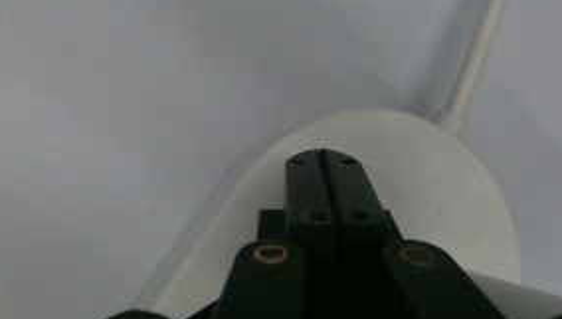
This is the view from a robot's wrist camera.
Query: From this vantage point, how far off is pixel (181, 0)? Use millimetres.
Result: I'd estimate 139 millimetres.
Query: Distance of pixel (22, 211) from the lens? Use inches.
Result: That's 4.8 inches.
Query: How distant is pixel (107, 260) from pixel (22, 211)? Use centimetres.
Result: That's roughly 2.8 centimetres.
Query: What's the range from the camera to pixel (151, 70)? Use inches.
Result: Looks like 5.3 inches.
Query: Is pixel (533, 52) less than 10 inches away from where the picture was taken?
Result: yes
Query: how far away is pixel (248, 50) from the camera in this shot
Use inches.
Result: Somewhere near 5.7 inches.
